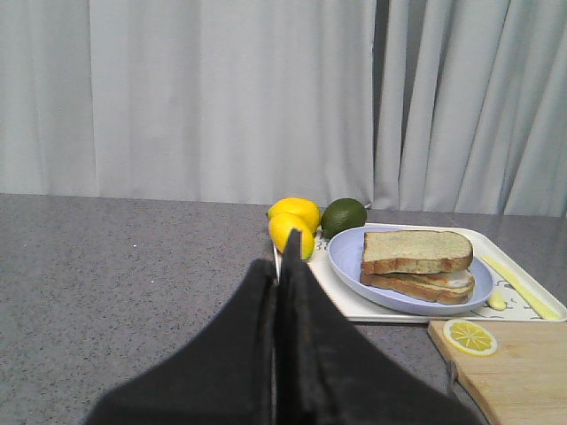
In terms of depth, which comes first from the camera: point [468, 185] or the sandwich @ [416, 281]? sandwich @ [416, 281]
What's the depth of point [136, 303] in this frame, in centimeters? 52.3
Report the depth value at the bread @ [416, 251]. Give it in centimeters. 58.0
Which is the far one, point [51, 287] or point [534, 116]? point [534, 116]
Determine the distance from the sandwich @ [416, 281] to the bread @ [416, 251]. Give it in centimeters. 4.0
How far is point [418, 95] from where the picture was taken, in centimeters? 79.9
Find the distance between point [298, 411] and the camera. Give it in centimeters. 7.2
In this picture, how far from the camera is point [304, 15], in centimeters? 73.0
